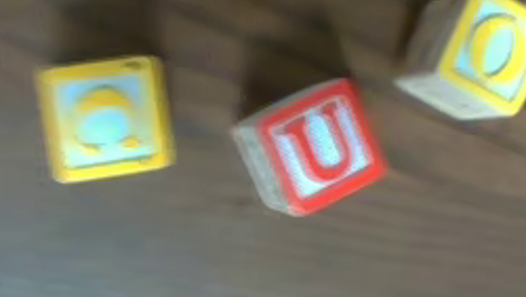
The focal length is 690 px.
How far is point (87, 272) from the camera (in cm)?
21.5
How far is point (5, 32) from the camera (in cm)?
20.0
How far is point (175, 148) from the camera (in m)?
0.214
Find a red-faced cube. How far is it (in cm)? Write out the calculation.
Position in the image: (314, 159)
Edges: (288, 100), (334, 202)
Apparent size = √((334 - 288)² + (202 - 100)²) = 112 px
Actual size ≈ 3.1 cm
Depth = focal length · actual size / apparent size = 690 · 3.1 / 112 = 19.1 cm
